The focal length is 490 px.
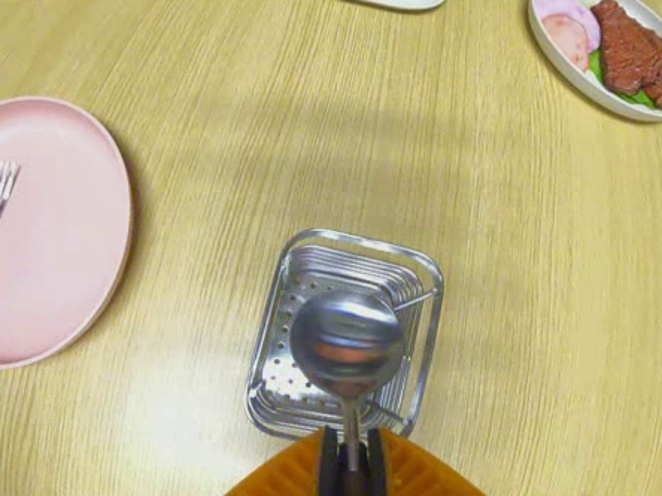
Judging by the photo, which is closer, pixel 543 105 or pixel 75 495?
pixel 75 495

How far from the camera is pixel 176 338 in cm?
28.2

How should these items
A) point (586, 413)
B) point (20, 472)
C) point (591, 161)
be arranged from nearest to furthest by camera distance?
point (20, 472) < point (586, 413) < point (591, 161)

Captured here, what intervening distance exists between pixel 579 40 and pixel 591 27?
34mm

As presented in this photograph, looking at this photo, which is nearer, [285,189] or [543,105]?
[285,189]

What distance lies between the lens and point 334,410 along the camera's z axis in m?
0.268

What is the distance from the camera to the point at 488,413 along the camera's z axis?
28.2 centimetres

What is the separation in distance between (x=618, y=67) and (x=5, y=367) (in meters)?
0.542

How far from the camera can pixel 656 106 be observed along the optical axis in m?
0.367

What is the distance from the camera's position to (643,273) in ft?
1.077

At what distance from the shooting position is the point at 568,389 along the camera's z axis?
29.2cm

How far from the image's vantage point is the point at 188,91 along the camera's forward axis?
1.114ft

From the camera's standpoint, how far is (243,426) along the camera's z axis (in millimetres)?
269

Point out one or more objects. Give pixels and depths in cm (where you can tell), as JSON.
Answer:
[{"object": "pink plate", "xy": [51, 261], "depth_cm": 28.4}, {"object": "wire cutlery holder", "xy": [416, 274]}, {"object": "spoon", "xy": [346, 344]}]

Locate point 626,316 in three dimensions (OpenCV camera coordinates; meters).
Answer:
(0.220, 0.061, 0.315)

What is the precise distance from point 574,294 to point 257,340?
0.221 m

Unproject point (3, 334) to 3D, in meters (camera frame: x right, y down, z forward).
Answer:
(-0.214, 0.066, 0.263)

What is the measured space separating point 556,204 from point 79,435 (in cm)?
37.8
